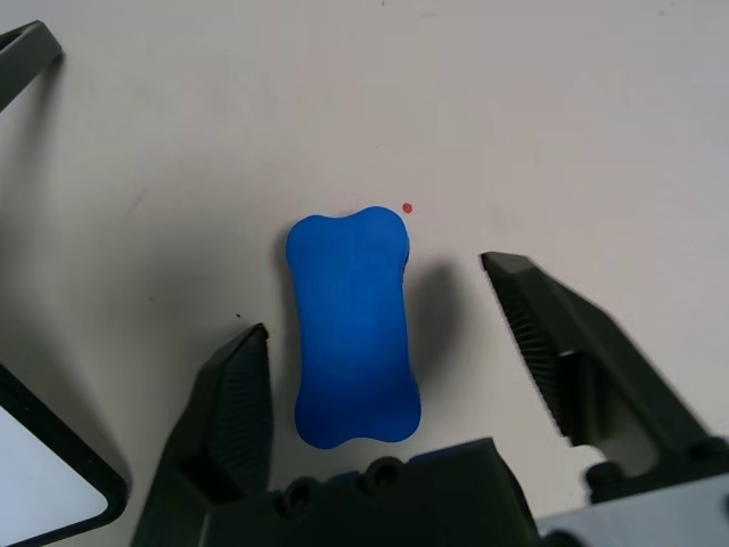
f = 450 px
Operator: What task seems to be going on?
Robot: Grasping the blue object
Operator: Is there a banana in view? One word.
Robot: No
Operator: Could you work out the distance between the eraser at [352, 326] and the surface at [669, 433], in m?
Robot: 0.094 m
Operator: How far is the eraser at [352, 326] from where the picture was taken, in m?
Robot: 0.147 m
Operator: How far does the surface at [669, 433] lie from the point of view of this shot, in m?
Robot: 0.066 m
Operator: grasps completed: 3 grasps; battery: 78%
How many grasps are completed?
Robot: 3 grasps have been completed.
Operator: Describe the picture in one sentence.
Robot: A dark robotic gripper with ridged fingers is open around a blue object with a wavy-edged, bone-like outline on a pale surface.
